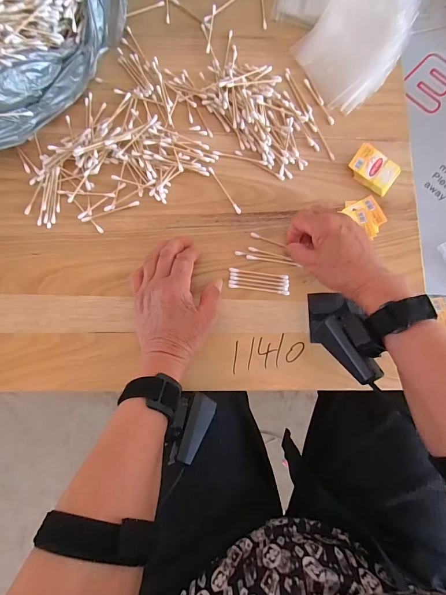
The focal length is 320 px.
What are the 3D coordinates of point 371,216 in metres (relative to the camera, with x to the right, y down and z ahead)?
(0.188, -0.103, 0.408)

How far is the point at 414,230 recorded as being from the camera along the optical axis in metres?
0.406

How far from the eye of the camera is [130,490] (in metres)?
0.231

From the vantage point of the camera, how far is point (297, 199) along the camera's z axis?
0.411m

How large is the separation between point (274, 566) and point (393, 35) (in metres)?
0.610

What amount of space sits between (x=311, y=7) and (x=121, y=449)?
57.7 cm

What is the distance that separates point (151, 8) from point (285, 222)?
1.150 ft

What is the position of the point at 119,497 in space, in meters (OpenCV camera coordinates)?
(-0.072, 0.139, 0.224)

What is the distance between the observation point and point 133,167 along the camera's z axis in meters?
0.401

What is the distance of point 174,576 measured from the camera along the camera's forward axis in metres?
0.318

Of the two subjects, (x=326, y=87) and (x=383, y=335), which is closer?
(x=383, y=335)

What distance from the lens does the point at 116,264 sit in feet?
1.272

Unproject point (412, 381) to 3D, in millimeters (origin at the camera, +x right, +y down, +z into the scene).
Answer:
(158, 70, 268)

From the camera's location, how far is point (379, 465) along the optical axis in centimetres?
35.4

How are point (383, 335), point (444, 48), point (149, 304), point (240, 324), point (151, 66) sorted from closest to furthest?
1. point (383, 335)
2. point (149, 304)
3. point (240, 324)
4. point (151, 66)
5. point (444, 48)

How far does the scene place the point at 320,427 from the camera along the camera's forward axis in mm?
415

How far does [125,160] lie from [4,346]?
0.263m

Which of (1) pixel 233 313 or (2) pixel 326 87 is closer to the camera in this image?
(1) pixel 233 313

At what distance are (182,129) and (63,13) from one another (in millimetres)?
170

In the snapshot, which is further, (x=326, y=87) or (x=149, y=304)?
(x=326, y=87)

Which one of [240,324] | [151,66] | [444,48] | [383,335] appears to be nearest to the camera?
[383,335]

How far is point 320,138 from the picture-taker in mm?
419

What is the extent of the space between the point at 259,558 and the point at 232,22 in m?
0.634
